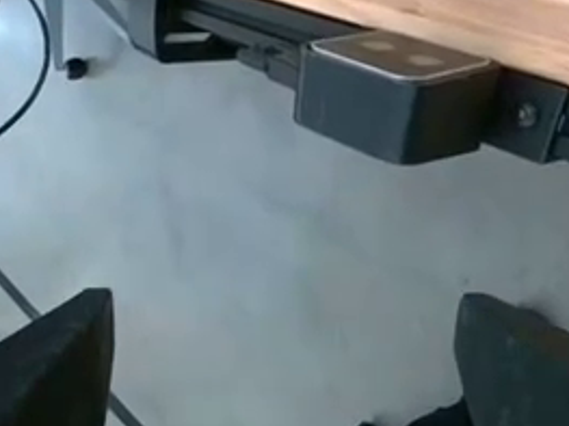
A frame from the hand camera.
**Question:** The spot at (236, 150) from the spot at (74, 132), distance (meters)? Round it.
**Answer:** 0.8 m

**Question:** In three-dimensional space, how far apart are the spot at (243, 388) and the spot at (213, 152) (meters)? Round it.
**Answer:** 0.6 m

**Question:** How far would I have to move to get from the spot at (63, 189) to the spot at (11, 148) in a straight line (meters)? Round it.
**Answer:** 0.4 m

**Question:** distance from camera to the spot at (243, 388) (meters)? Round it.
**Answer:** 1.7 m

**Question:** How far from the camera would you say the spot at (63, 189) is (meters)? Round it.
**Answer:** 2.2 m

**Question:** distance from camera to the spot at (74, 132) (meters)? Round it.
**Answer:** 2.1 m

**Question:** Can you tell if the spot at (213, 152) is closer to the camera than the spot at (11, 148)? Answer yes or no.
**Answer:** yes

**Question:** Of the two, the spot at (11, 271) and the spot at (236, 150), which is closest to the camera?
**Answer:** the spot at (236, 150)

